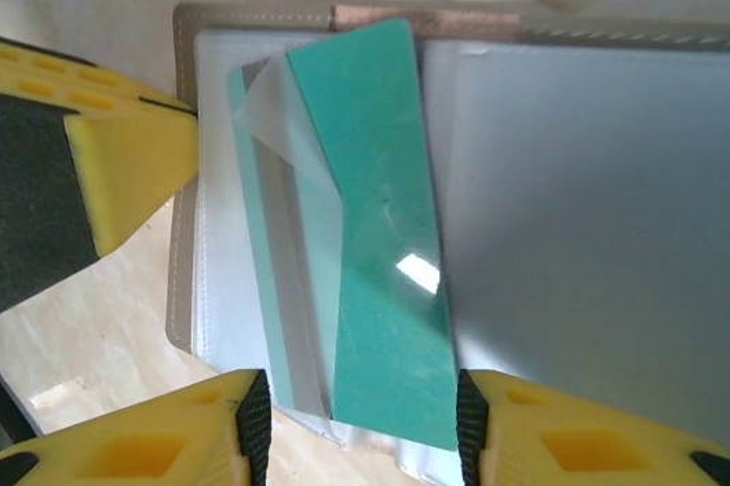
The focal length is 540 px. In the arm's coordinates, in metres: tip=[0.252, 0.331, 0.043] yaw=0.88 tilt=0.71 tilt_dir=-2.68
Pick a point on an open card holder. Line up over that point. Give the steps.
Open card holder: pixel (608, 241)
Going straight down, the gripper lands at: (429, 349)
Error right in the image: about 0.032 m
Error up in the image: about 0.028 m
Image right, in the arm's axes = (cos(yaw), sin(yaw)) = (cos(0.88), sin(0.88)) = (0.637, 0.771)
Image up, in the arm's axes = (-sin(yaw), cos(yaw)) = (-0.771, 0.637)
Move = error right * image right + error up * image up = 0.032 * (0.637, 0.771) + 0.028 * (-0.771, 0.637) = (-0.001, 0.043) m
Target = tip + move = (0.252, 0.331) + (-0.001, 0.043) = (0.251, 0.374) m
Distance to move = sqrt((-0.001)^2 + 0.043^2) = 0.043 m
Already lined up (within 0.02 m)? 0.043 >= 0.02, so no
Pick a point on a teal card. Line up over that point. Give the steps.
Teal card: pixel (369, 241)
Going straight down, the gripper lands at: (429, 349)
Error right in the image: about -0.014 m
Error up in the image: about 0.021 m
Image right, in the arm's axes = (cos(yaw), sin(yaw)) = (cos(0.88), sin(0.88)) = (0.637, 0.771)
Image up, in the arm's axes = (-sin(yaw), cos(yaw)) = (-0.771, 0.637)
Move = error right * image right + error up * image up = -0.014 * (0.637, 0.771) + 0.021 * (-0.771, 0.637) = (-0.025, 0.003) m
Target = tip + move = (0.252, 0.331) + (-0.025, 0.003) = (0.227, 0.334) m
Distance to move = sqrt((-0.025)^2 + 0.003^2) = 0.025 m
Already lined up (within 0.02 m)? 0.025 >= 0.02, so no
